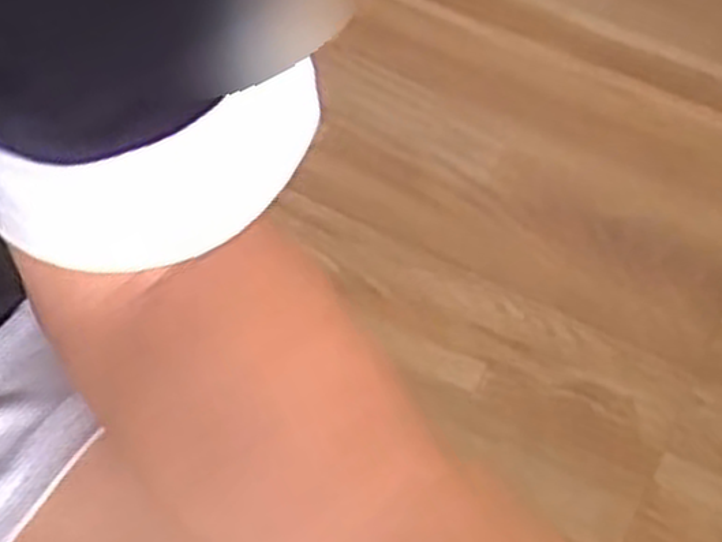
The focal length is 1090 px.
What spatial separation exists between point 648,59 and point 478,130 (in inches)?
8.20

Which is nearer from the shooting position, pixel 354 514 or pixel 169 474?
pixel 354 514

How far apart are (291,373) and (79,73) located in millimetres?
106

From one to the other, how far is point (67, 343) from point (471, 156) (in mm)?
741

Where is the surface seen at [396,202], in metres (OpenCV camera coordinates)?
(0.034, -0.065, 1.051)

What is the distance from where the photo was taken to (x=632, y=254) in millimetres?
1006

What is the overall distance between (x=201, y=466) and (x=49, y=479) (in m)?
0.082

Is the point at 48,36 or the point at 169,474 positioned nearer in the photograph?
the point at 48,36

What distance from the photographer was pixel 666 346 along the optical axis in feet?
3.138

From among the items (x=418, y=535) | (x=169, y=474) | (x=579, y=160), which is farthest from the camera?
(x=579, y=160)

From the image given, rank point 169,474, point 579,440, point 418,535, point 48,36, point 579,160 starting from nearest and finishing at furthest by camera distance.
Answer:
1. point 48,36
2. point 418,535
3. point 169,474
4. point 579,440
5. point 579,160

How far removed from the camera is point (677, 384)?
36.74 inches

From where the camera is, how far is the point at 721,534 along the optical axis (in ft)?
2.867

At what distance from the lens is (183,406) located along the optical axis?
0.322m

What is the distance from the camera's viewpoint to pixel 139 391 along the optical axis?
331 millimetres

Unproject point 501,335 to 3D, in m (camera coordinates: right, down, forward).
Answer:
(0.125, 0.057, 0.972)

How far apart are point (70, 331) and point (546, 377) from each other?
0.659 metres

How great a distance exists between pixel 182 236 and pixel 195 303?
0.068 ft

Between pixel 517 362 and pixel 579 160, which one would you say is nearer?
pixel 517 362

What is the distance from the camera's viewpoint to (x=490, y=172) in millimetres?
1037

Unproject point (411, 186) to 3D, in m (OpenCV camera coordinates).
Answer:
(0.048, -0.081, 1.053)

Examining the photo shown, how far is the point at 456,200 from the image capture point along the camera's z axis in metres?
1.034

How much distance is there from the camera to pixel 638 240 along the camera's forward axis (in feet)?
3.301
